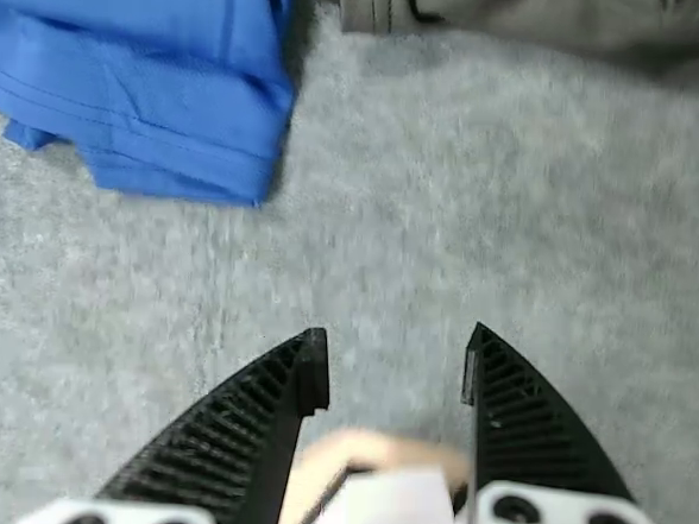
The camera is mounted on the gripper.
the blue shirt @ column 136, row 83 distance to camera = 0.21 m
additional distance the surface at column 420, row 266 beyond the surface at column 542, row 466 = 0.15 m
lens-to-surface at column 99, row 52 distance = 0.21 m
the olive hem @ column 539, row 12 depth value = 0.22 m
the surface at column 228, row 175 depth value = 0.22 m
